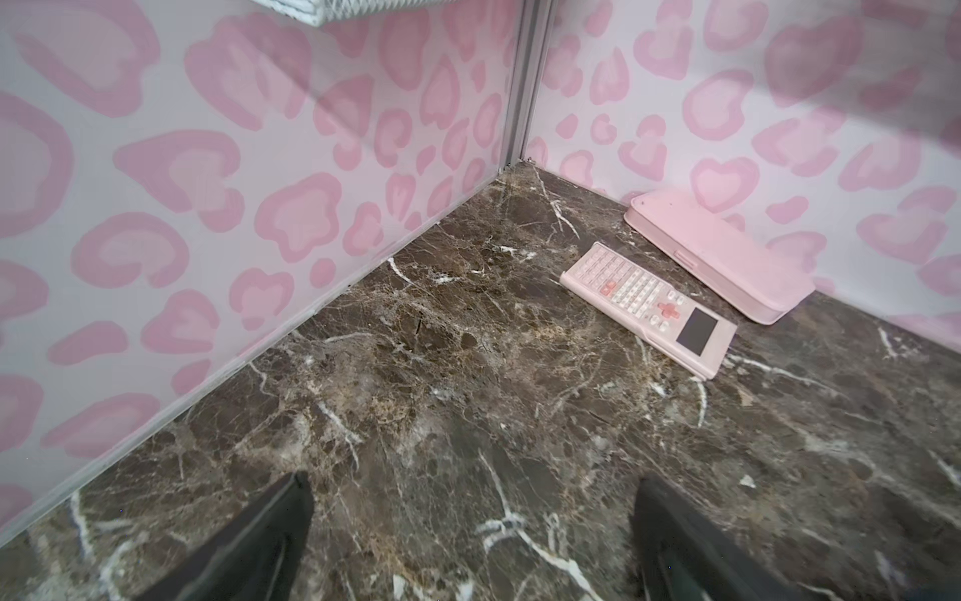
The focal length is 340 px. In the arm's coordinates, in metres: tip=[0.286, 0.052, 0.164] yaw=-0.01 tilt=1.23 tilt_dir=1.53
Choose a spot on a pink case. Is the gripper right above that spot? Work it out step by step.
Pink case: at (759, 282)
Spot straight below the gripper: (444, 572)
Error right in the image ~ 0.324 m
Error up in the image ~ 0.231 m
Image right, in the arm's axes = (cos(yaw), sin(yaw)) = (cos(-0.01), sin(-0.01)) = (1.000, -0.010)
Image up, in the arm's axes = (-sin(yaw), cos(yaw)) = (0.010, 1.000)
Move = error right * image right + error up * image up = 0.324 * (1.000, -0.010) + 0.231 * (0.010, 1.000) = (0.326, 0.228) m
Goal = tip + move = (0.286, 0.052) + (0.326, 0.228) = (0.612, 0.280) m
Distance to move = sqrt(0.326**2 + 0.228**2) = 0.398 m
Lined up (within 0.02 m)? 0.398 >= 0.02, so no
